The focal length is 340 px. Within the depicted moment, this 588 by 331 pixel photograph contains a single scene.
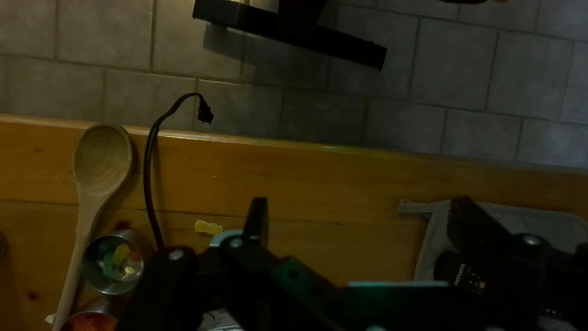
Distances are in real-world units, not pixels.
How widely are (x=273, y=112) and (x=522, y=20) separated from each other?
3.065 ft

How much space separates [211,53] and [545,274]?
1163 mm

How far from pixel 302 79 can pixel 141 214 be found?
897 mm

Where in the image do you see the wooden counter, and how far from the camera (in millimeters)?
(312,177), 366 millimeters

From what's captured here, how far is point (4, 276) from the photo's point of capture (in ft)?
1.157

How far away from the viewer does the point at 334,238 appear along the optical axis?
1.231 ft

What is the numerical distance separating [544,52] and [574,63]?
0.402 ft

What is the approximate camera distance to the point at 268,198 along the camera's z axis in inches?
14.35

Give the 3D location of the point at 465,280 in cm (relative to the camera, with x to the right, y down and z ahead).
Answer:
(17.4, 11.7, 34.8)

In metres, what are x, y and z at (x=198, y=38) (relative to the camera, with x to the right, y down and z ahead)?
(-0.324, -0.425, 1.115)

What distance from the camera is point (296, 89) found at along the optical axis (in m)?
1.163

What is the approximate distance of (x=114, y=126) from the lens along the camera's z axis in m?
0.331

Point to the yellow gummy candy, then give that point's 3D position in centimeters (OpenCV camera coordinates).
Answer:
(208, 227), at (-9.4, 6.5, 36.0)

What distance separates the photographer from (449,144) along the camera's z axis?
4.015ft

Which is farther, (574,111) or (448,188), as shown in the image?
(574,111)

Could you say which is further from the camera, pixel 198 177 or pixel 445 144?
pixel 445 144

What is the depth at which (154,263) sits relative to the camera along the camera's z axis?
10.5 centimetres

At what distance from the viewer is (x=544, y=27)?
119.8cm

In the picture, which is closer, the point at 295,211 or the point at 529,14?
the point at 295,211
